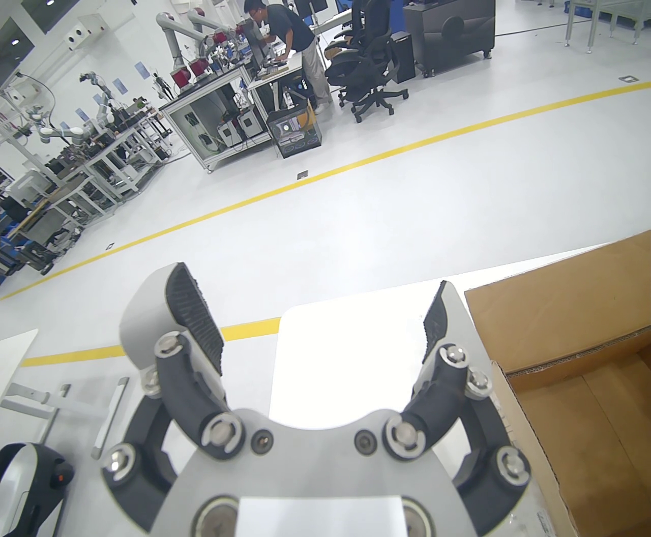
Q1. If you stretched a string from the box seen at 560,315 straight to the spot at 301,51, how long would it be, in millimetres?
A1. It's about 3706 millimetres.

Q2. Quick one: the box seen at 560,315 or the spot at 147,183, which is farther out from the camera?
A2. The spot at 147,183 sits farther back.

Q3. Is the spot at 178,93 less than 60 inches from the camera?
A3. No.

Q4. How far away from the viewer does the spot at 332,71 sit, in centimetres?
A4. 266.6 centimetres from the camera.

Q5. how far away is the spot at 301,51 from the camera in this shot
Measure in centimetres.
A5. I'd say 278.0 centimetres.

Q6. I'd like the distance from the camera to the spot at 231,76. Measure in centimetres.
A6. It's roughly 253.5 centimetres from the lens.

